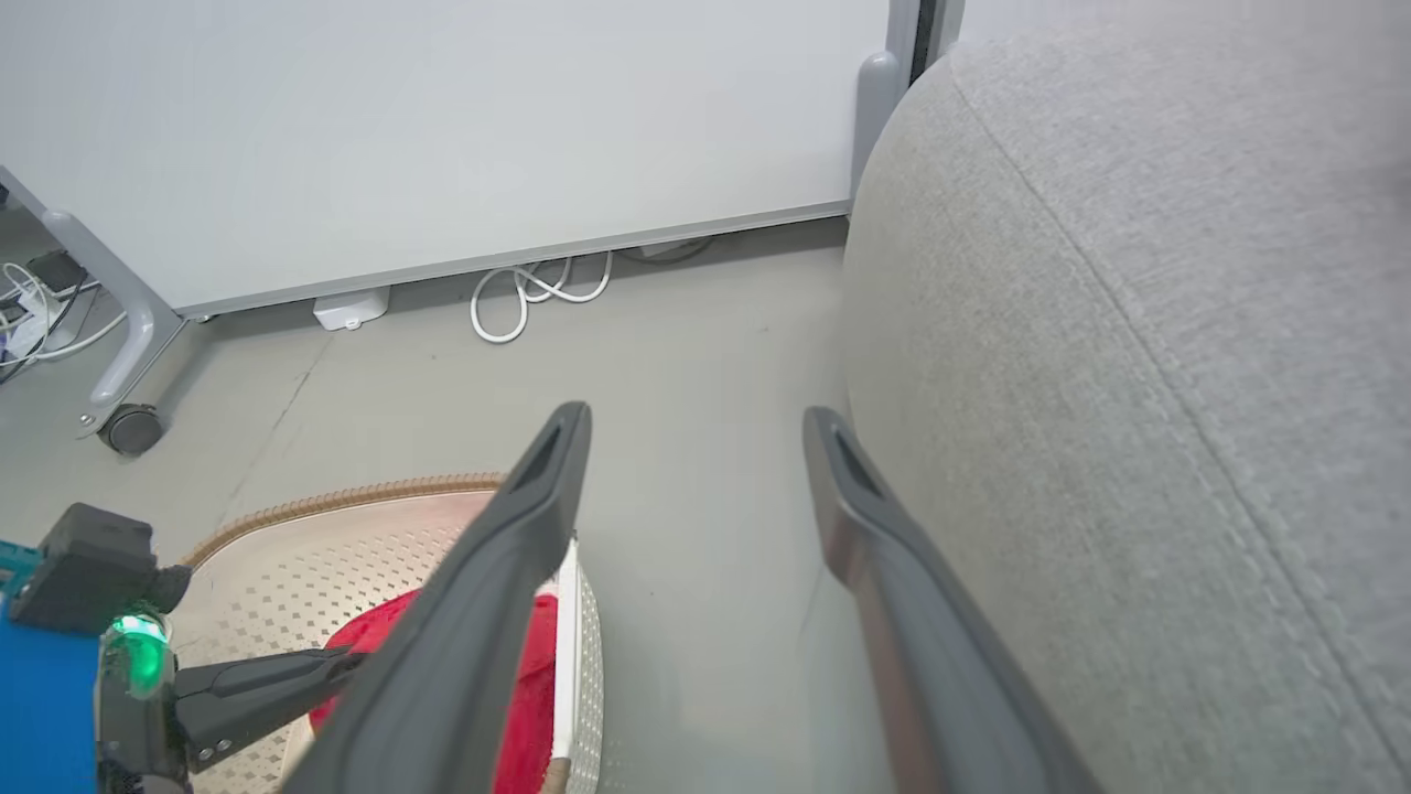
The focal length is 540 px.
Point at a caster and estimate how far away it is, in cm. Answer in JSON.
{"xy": [130, 428], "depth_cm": 62.3}
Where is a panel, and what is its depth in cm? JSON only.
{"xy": [441, 133], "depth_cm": 55.3}
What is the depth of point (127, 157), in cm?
53.9
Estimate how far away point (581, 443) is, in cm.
9.7
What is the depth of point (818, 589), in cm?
43.9
